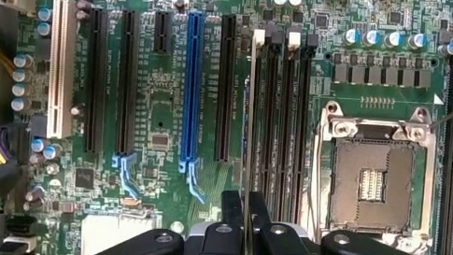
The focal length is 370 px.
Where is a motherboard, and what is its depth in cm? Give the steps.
Location: (182, 76)
Endpoints: (12, 107), (449, 90)
Size in the image = √((449 − 12)² + (107 − 90)²) = 437 px
Actual size ≈ 27.4 cm
Distance from the camera = focal length × actual size / size in the image = 370 × 27.4 / 437 = 23.2 cm
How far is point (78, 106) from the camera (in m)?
0.228
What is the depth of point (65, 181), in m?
0.237
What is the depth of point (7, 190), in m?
0.181
